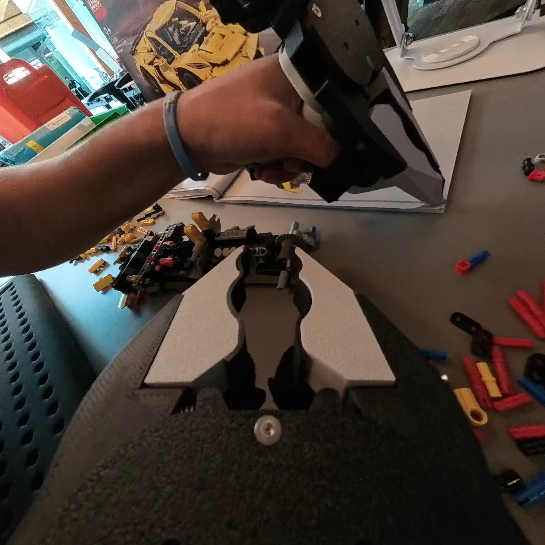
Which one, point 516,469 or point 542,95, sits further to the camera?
point 542,95

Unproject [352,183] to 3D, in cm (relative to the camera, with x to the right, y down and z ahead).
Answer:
(5.6, -6.3, 16.2)

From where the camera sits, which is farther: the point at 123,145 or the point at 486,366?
the point at 123,145

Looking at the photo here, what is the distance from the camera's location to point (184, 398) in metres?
0.061

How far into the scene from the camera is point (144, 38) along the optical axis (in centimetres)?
40.9

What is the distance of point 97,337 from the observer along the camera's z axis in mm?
253

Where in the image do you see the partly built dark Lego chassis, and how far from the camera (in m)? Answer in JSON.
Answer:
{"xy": [182, 256], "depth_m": 0.222}

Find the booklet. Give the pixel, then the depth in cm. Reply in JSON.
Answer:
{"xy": [442, 132], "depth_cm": 23.8}

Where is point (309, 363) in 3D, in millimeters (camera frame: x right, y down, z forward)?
(11, 27, 69)

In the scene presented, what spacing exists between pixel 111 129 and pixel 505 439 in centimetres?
29.7

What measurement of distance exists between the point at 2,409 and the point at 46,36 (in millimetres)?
6723

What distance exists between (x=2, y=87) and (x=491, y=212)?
1627 mm

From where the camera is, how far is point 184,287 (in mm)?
239

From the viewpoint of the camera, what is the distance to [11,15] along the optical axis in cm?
386.0

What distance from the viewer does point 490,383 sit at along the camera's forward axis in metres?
0.115

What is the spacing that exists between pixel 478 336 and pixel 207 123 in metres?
0.210

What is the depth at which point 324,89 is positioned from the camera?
0.114 m

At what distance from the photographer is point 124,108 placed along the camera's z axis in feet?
1.735

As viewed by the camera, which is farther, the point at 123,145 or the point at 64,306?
the point at 64,306
